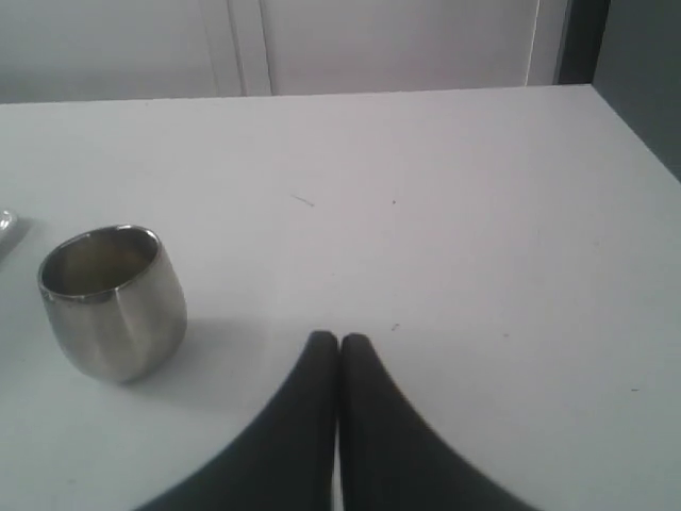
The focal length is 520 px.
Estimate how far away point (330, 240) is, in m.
0.45
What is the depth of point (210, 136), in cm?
63.4
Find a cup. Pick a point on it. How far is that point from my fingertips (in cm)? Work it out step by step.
Where the fingertips would meet: at (337, 372), depth ≈ 12.0 cm
Cup: at (113, 300), depth ≈ 28.7 cm
Ahead = object depth - fingertip depth = 28.7 - 12.0 = 16.7 cm
Right of the fingertips ≈ -12.3 cm
Down from the fingertips ≈ 0.5 cm
Distance = √(ahead² + right² + down²) = √(16.7² + (-12.3)² + 0.5²) = 20.7 cm
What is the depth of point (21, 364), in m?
0.35
